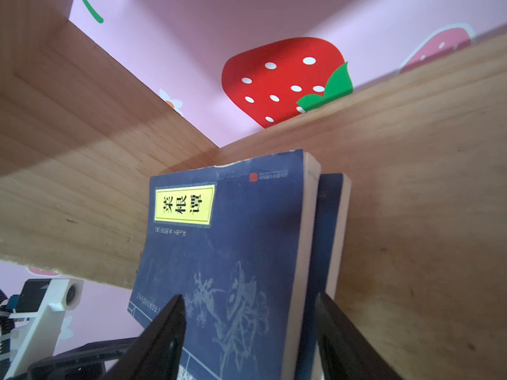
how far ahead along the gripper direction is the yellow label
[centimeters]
9.9 cm
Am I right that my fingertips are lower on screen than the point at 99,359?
no
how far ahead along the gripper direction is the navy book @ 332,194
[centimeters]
4.5 cm
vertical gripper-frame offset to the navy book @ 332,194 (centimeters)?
3.0 cm up
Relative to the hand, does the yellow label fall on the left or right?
left
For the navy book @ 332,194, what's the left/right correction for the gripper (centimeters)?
4.6 cm to the right
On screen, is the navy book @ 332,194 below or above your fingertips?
above
